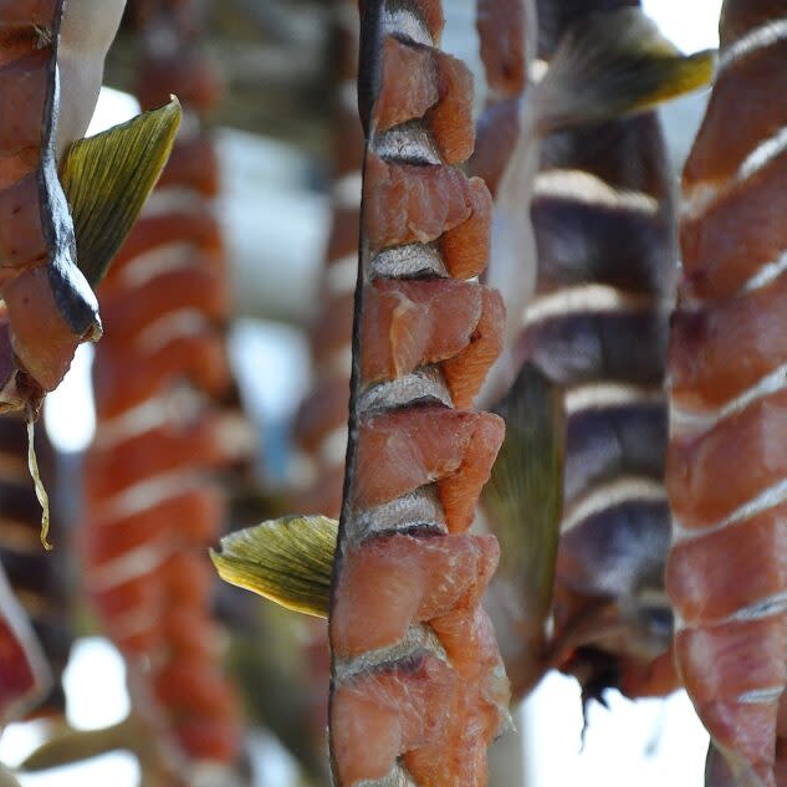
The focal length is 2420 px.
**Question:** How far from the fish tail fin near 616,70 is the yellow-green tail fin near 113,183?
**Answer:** Approx. 12.1 inches.

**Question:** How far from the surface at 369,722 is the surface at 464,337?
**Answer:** Approx. 5.3 inches.

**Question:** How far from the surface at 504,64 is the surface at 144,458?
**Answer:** Approx. 21.8 inches.

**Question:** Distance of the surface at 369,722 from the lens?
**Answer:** Approx. 31.7 inches.

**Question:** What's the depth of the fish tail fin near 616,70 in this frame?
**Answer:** Approx. 39.7 inches.

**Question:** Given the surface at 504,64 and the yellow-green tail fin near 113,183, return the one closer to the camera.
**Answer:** The yellow-green tail fin near 113,183.

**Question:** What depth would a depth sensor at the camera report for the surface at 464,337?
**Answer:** Approx. 32.6 inches.

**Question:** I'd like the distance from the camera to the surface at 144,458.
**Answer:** Approx. 59.5 inches.

